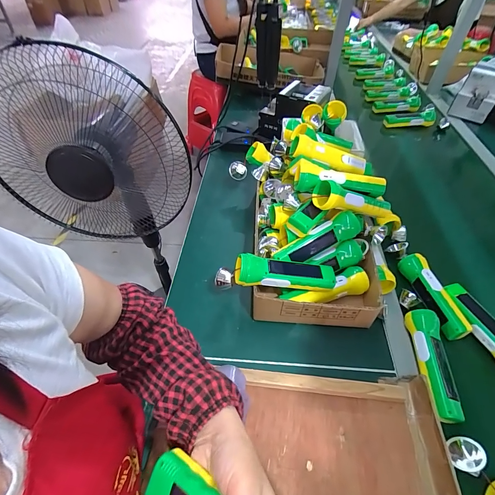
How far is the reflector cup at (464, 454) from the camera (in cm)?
39.4
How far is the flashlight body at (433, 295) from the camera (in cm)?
55.5
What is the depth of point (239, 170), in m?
0.724
